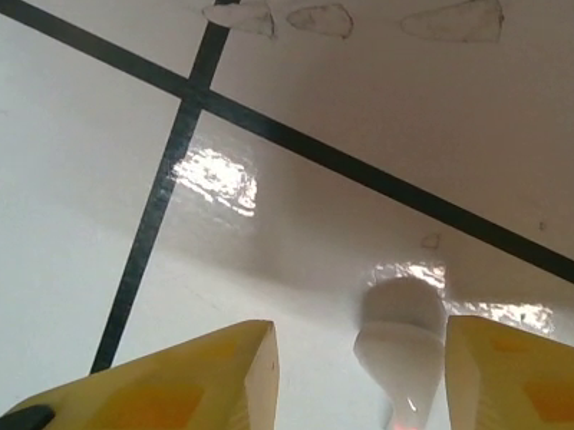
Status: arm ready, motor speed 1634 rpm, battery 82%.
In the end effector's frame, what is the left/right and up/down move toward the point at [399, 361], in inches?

Right: 0.3 inches and down: 0.5 inches

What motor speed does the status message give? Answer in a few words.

1634 rpm

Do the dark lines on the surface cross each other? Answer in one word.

Yes

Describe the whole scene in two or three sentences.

A glossy, pale surface is crossed by two dark lines, with bright reflections and some faint pencil-like outlines near the top. Two yellow gripper fingers with orange patches reach in from the bottom edge. A smooth white object with a rounded end and a narrowing shape is near the right-hand finger.

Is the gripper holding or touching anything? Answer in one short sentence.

A smooth white object is right beside the right-hand finger, but it isn't clear whether they touch.

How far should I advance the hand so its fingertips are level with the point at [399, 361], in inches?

0.4 inches

